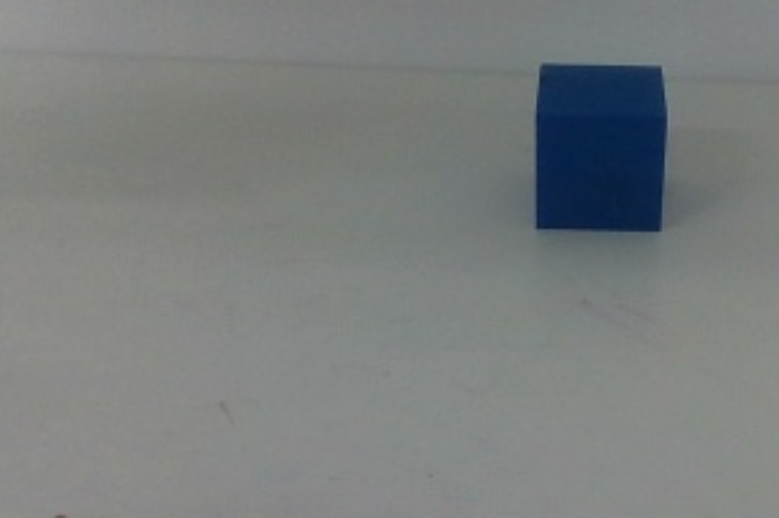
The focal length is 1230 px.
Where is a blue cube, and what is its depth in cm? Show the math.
Location: (603, 148)
Edge pixels: (600, 66), (600, 230)
Size in the image = 230 - 66 = 164 px
Physical size ~ 6.7 cm
Distance from the camera = focal length * physical size / size in the image = 1230 * 6.7 / 164 = 50.2 cm
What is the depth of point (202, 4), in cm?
64.0
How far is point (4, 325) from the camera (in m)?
0.43
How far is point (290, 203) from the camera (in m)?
0.52
